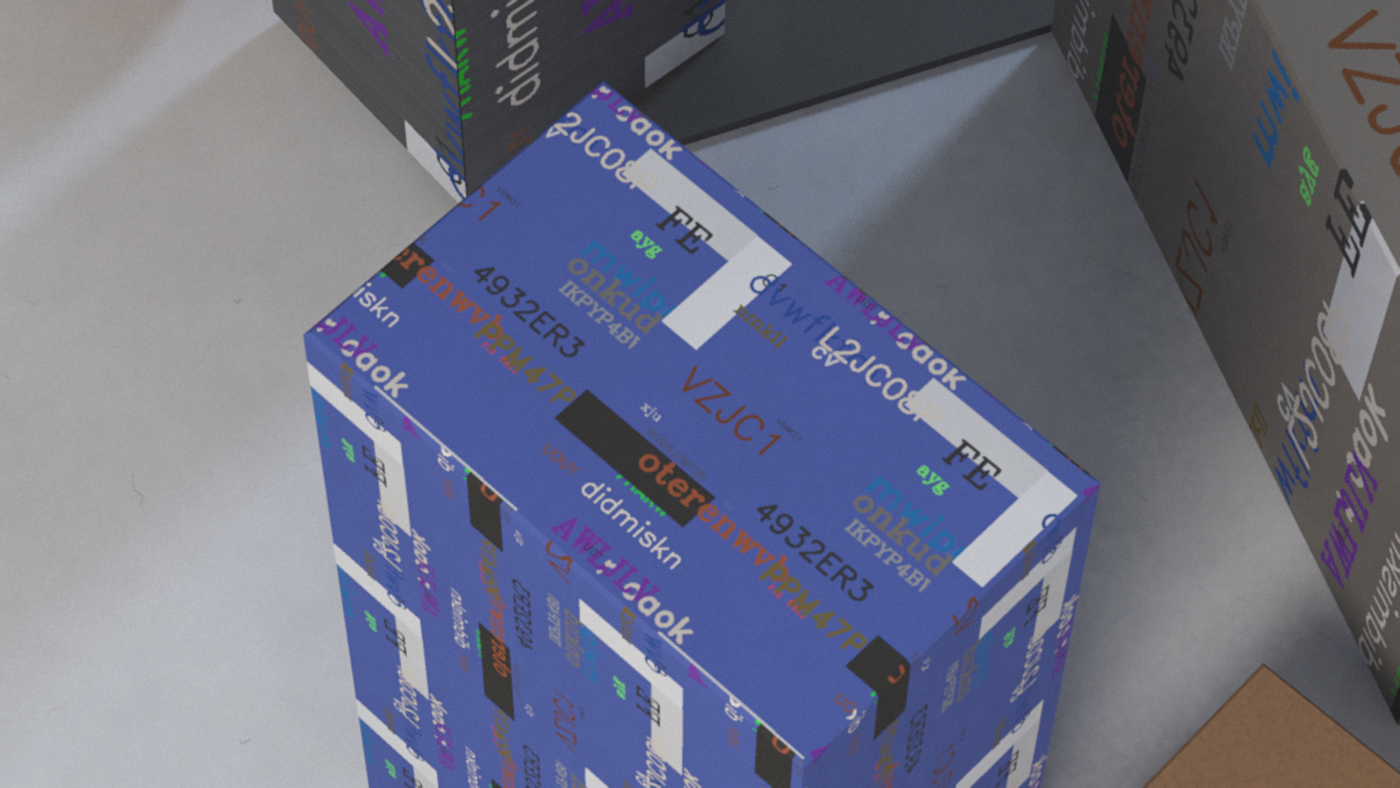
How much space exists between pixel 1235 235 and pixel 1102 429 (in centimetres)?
5.2

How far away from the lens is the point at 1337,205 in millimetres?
723

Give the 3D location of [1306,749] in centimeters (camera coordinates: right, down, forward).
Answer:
(11.0, 6.4, 73.6)

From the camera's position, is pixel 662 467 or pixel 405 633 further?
pixel 405 633

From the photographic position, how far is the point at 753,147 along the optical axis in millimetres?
843

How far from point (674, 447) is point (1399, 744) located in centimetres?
22.9

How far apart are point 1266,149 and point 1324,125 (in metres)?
0.031

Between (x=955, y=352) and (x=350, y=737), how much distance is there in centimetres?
14.6

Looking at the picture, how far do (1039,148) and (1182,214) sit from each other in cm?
4.5

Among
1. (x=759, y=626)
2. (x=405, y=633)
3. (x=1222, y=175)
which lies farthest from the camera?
(x=1222, y=175)

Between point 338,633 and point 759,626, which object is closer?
point 759,626

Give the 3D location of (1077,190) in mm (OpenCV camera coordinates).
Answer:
(78, -42, 838)

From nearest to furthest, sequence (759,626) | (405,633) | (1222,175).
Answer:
(759,626)
(405,633)
(1222,175)

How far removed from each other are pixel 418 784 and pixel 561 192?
14.7cm

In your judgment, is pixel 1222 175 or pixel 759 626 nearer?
pixel 759 626

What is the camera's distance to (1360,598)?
0.775m

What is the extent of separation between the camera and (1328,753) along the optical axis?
736 mm

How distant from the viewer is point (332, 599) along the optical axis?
789 mm

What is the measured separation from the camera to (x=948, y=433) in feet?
1.982

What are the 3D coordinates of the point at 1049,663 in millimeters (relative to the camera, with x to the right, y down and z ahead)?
(55, 43, 645)

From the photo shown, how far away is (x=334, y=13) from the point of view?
32.43 inches

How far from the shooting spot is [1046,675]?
0.649 metres

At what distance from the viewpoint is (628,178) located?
626 mm
